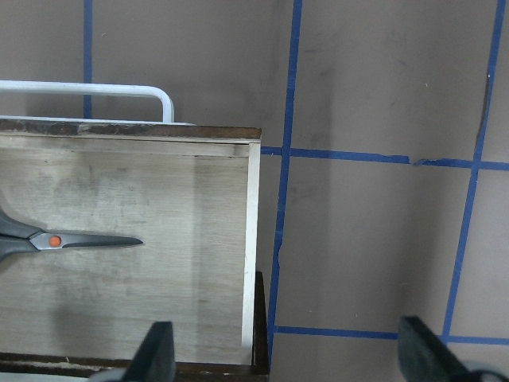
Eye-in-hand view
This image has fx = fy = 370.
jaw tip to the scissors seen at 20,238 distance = 30 cm
